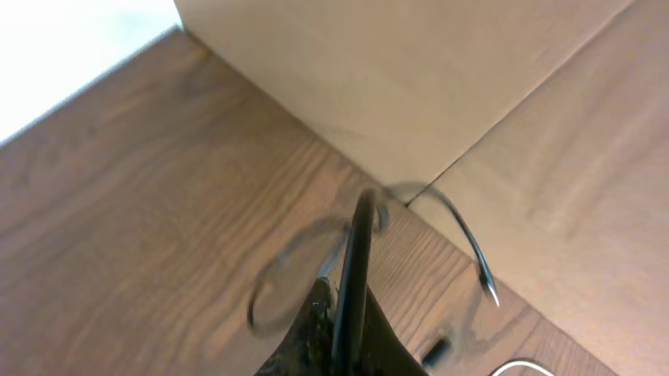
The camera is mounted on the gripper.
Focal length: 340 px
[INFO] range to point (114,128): 413 millimetres.
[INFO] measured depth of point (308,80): 378 millimetres.
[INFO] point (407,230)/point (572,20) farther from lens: Point (407,230).
